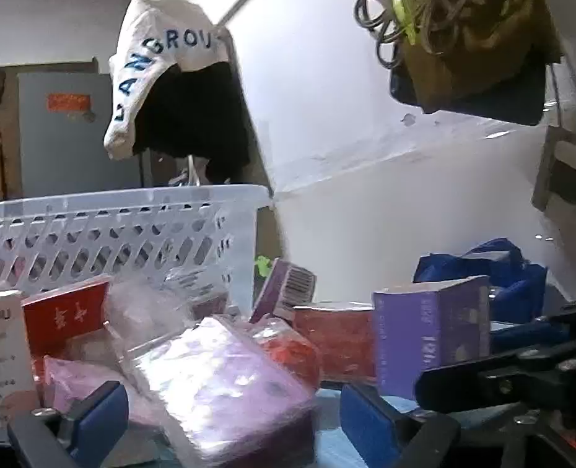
> Where in the image can you see a white slotted basket? Write "None" for anything that's not in the picture.
x=109, y=241
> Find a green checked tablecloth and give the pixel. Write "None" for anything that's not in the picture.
None
> Give the depth of the spot at x=142, y=293 relative to the camera.
Roughly 21.6 cm.
> What's the z-distance of the purple wrapped pack at x=233, y=395 from the camera? Write "None" for anything that's not in the picture.
Roughly 13.3 cm.
> the depth at the spot at x=310, y=415?
Roughly 12.9 cm.
> Give a pixel on a red box, and its distance along the optical axis in cm. Write "None" for anything that's not in the picture.
x=65, y=316, 21.4 cm
